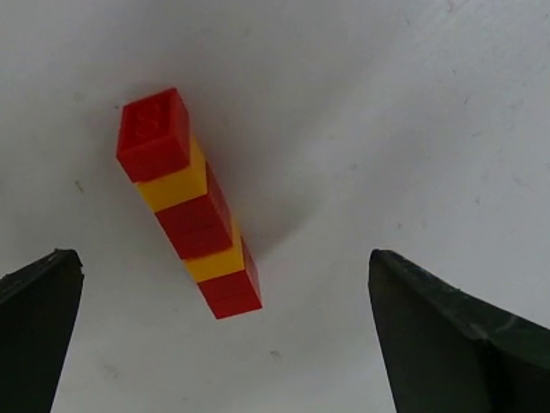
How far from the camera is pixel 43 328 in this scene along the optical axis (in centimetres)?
12.2

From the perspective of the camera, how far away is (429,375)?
0.106m

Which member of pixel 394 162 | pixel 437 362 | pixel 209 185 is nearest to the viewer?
pixel 437 362

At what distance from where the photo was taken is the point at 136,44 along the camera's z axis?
138mm

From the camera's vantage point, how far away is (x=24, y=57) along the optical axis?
13.7cm

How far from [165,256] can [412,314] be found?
0.091 m

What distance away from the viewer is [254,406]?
0.751 ft

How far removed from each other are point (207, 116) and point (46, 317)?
68 millimetres

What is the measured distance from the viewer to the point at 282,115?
15.4 centimetres

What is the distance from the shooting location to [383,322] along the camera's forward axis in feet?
0.456

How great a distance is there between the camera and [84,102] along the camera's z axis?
0.146 m

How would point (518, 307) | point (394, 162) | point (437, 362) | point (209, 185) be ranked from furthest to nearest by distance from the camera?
1. point (518, 307)
2. point (394, 162)
3. point (209, 185)
4. point (437, 362)

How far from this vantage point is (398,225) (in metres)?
0.180

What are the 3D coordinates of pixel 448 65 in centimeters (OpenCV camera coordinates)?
(4.7, -3.9, 15.0)

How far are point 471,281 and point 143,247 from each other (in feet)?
0.382

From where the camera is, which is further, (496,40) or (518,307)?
(518,307)

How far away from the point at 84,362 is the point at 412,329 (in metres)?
0.140

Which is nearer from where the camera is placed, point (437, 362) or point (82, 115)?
point (437, 362)

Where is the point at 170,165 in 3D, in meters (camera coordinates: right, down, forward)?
(-0.026, -0.010, 0.134)

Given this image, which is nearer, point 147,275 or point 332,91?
point 332,91

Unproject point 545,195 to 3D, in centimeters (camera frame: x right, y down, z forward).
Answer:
(8.7, -0.4, 17.8)

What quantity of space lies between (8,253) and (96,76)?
7.1 cm

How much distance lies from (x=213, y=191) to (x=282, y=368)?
98 mm
